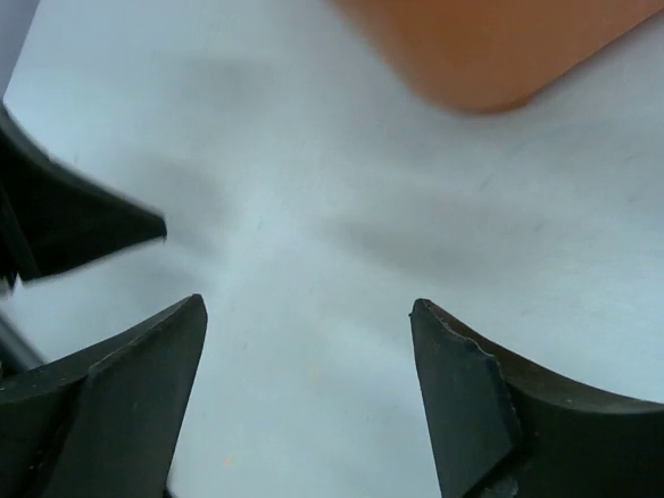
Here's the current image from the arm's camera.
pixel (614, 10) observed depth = 8.1 in.
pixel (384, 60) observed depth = 12.4 in.
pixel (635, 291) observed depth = 8.6 in.
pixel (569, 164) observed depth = 9.6 in.
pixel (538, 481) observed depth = 2.6 in.
